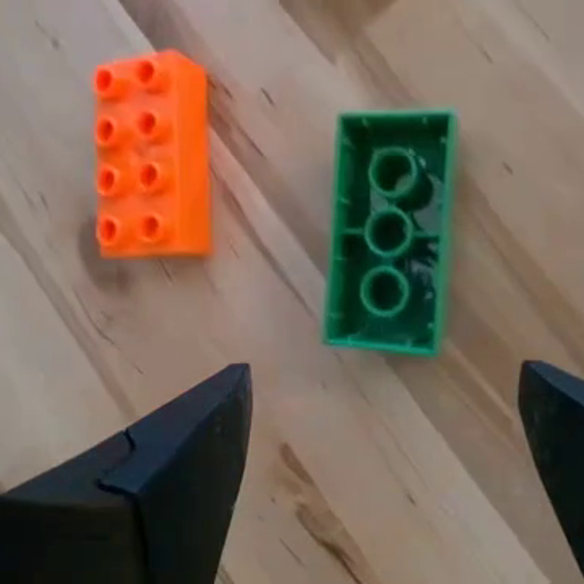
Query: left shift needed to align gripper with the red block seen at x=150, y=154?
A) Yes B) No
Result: A
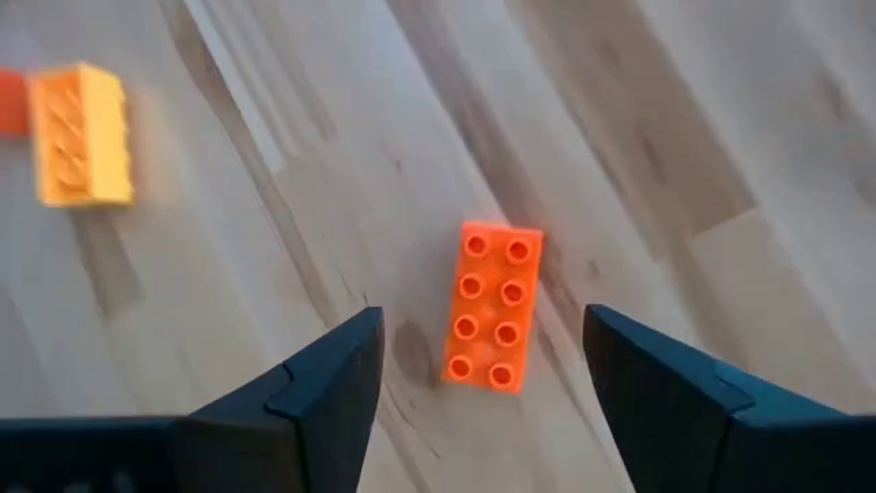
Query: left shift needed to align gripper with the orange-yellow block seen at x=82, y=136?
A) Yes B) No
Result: A
